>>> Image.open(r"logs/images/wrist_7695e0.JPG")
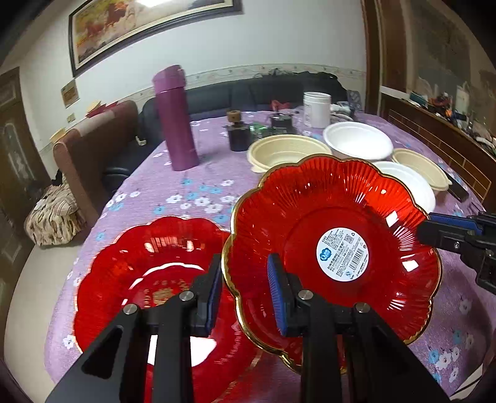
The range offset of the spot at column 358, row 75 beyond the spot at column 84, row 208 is 12.2 in.
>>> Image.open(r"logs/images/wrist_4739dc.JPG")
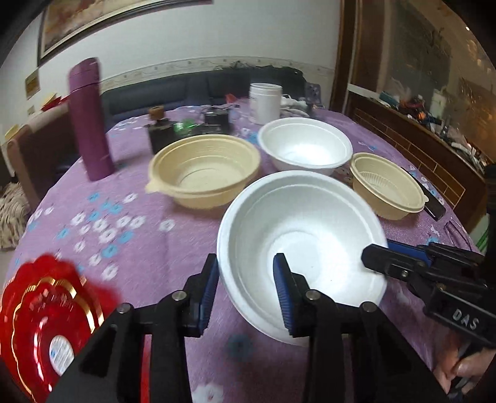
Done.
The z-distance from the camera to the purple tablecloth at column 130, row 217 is 8.5 in.
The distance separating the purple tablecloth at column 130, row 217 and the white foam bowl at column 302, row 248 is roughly 8.3 in.
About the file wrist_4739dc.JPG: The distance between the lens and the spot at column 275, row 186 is 5.9 in.
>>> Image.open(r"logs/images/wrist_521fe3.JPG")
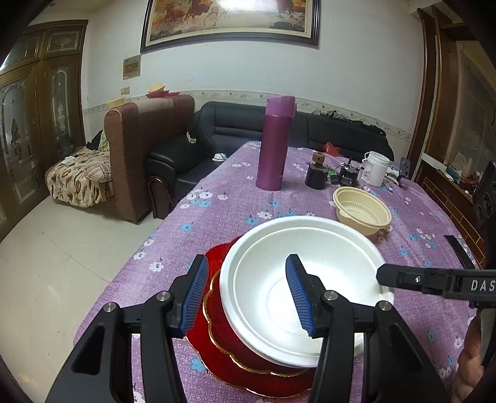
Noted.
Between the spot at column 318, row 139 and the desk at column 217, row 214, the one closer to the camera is the desk at column 217, row 214.
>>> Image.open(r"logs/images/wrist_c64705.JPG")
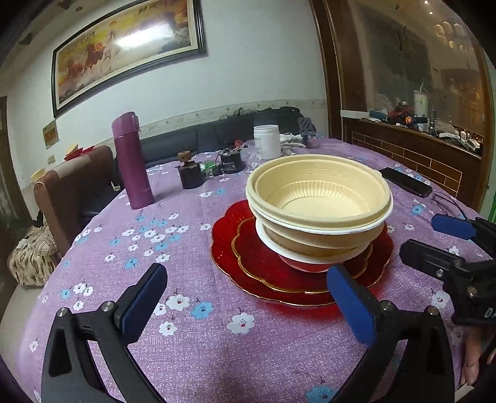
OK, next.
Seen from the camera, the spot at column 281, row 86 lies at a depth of 63.5 in.
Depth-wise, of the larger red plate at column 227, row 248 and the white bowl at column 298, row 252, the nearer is the white bowl.
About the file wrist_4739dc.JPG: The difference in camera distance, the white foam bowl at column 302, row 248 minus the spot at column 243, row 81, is -42.8 in.
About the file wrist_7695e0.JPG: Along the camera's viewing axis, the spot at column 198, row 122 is 26.8 in out.
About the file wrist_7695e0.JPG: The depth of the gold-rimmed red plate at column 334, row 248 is 5.3 in.
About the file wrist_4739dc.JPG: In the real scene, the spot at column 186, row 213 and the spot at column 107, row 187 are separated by 6.7 in, point to point.
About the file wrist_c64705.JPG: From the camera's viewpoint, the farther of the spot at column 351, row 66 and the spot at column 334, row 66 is the spot at column 334, row 66.
